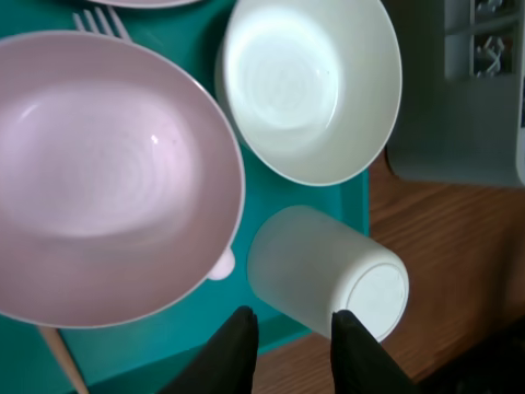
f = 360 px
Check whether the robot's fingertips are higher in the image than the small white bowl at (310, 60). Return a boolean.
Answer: false
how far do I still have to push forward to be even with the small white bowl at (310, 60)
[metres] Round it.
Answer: 0.19 m
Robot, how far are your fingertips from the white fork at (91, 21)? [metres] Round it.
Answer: 0.17 m
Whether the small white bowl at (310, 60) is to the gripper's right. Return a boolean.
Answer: true
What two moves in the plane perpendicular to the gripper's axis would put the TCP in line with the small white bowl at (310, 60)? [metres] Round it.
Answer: right: 0.01 m and up: 0.05 m
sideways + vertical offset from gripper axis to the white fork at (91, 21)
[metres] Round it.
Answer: left: 0.10 m and up: 0.07 m
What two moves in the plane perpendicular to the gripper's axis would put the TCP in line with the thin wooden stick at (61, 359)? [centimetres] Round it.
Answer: left: 13 cm and down: 9 cm
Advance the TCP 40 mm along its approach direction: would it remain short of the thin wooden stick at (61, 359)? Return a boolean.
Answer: true
